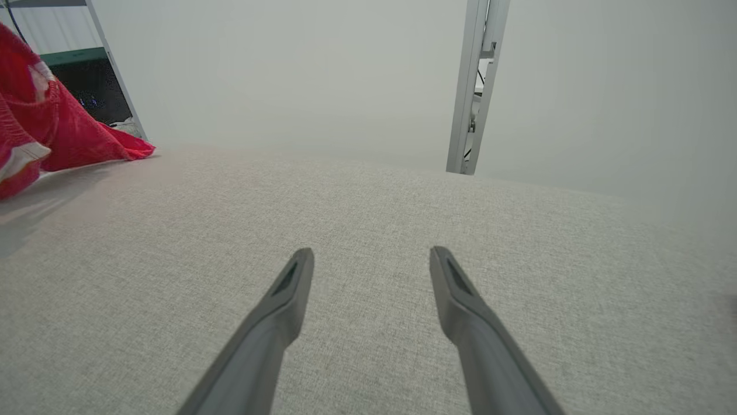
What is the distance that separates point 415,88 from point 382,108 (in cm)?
8.6

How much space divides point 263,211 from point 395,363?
0.20 metres

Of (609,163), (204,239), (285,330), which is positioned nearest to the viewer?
(285,330)

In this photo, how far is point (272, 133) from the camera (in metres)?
0.81

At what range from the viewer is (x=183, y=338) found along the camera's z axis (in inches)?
6.59

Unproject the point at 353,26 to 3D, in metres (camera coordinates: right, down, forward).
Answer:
(-0.032, -0.369, 0.617)

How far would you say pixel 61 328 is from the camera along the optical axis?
0.18 m

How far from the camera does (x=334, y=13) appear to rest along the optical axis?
0.62m

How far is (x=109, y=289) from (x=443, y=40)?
2.064ft

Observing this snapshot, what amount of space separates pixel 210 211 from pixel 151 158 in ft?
0.86

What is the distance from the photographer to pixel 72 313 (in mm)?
186

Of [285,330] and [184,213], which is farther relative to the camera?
[184,213]

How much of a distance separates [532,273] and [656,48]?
1.779 ft

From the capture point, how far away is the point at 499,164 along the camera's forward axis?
0.66 meters

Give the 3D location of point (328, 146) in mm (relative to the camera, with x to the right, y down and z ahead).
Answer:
(-107, -160, 772)

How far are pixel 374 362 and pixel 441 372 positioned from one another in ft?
0.12

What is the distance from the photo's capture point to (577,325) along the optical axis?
171mm

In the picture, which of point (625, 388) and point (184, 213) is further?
point (184, 213)

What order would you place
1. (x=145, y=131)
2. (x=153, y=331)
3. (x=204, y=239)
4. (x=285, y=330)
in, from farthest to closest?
(x=145, y=131), (x=204, y=239), (x=153, y=331), (x=285, y=330)

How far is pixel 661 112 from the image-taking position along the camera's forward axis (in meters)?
0.51

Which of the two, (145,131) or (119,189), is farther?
(145,131)

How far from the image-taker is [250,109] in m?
0.80

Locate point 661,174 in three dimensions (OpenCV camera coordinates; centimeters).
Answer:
(56.9, -6.6, 54.7)
